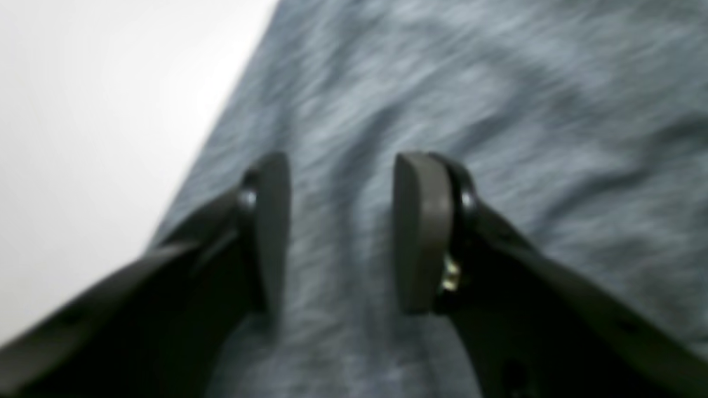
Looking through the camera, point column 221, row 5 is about 16 cm away.
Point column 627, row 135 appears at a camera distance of 15 cm.
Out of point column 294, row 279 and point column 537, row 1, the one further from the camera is point column 537, row 1.
